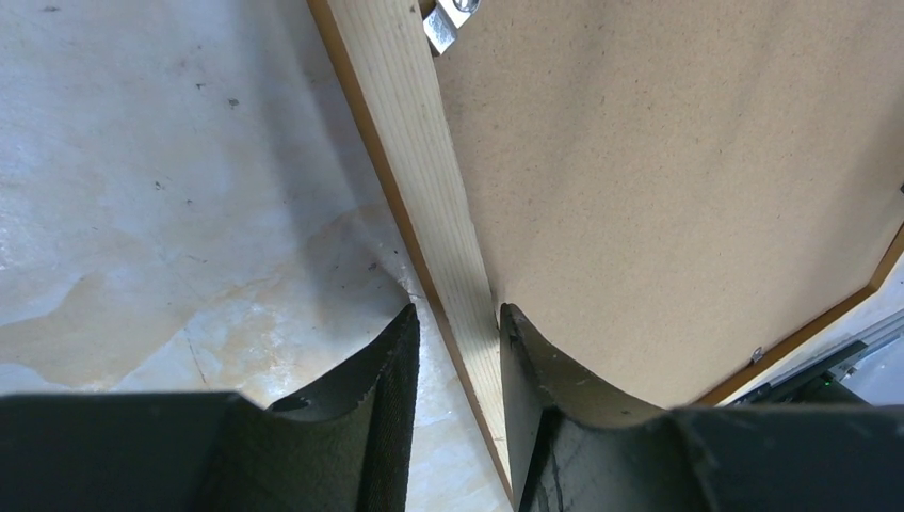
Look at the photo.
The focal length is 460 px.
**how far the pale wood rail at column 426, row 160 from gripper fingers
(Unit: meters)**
0.054 m.

